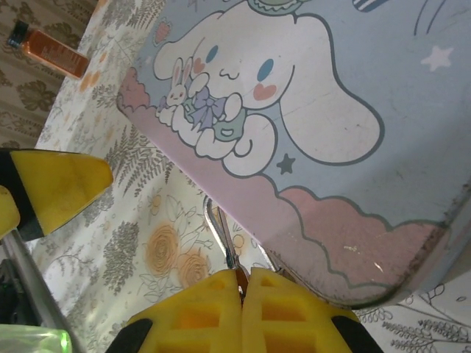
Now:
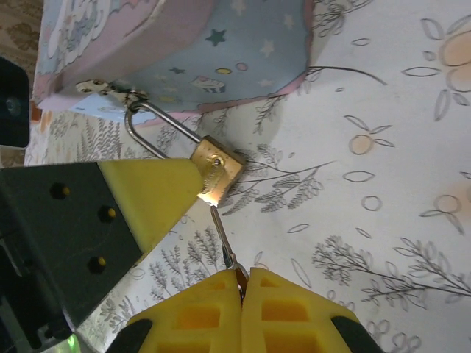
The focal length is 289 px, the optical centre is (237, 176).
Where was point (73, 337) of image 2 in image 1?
[66, 336]
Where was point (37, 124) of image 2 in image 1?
[76, 80]
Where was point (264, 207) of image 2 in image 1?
[397, 340]
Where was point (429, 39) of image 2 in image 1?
out of view
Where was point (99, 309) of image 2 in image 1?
[110, 326]
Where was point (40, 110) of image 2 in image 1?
[86, 67]
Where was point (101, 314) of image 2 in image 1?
[110, 332]
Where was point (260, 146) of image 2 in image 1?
hidden
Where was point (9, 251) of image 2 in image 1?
out of view
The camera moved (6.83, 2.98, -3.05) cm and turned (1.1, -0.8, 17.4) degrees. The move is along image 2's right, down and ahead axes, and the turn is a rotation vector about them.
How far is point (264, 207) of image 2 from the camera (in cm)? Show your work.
In image 1: (397, 340)
Lens distortion: small
Without the rotation = (397, 340) rotated by (-1.1, 0.8, -17.4) degrees = (447, 292)
Parallax in x = 447 - 264 = 183 px
Pixels from centre = 447 - 237 = 210 px
Depth = (focal length × move right - pixels from centre × move ahead) / parallax = (289 × 6.83 - 210 × (-3.05)) / 183 = (1973.87 - (-640.5)) / 183 = 2614.37 / 183 = 14.3 cm
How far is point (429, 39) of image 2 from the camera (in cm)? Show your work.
In image 1: out of view, so can't triangulate
Depth ≈ 9.7 cm
